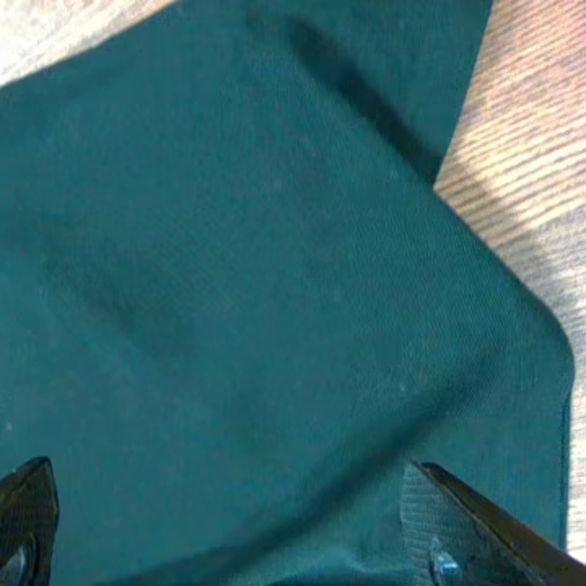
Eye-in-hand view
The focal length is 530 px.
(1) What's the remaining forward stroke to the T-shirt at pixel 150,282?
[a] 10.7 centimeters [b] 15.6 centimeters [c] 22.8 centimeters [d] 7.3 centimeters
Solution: b
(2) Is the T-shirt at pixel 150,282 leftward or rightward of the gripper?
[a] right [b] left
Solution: b
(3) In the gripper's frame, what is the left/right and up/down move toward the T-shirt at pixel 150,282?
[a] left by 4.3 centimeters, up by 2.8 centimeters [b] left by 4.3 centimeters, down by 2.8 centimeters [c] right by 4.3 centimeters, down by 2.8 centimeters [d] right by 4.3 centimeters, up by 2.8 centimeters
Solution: b
